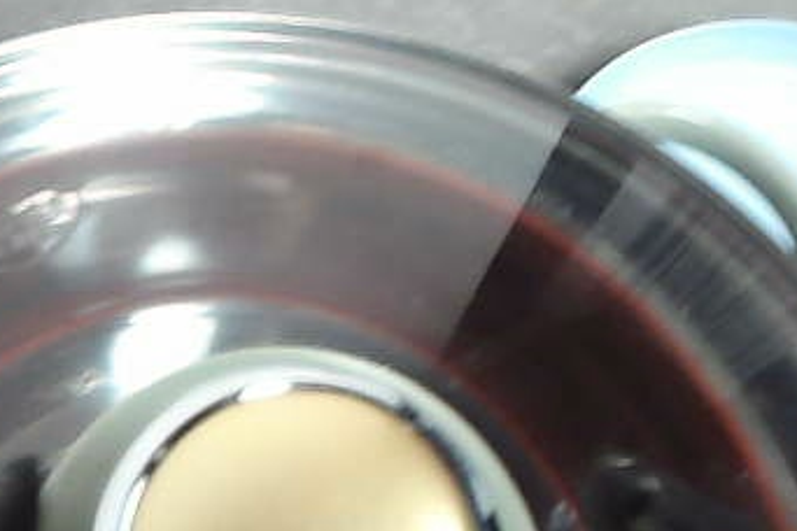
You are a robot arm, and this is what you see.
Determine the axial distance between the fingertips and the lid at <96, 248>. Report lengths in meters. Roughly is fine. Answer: About 0.09m.
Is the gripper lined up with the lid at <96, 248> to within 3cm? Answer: nope
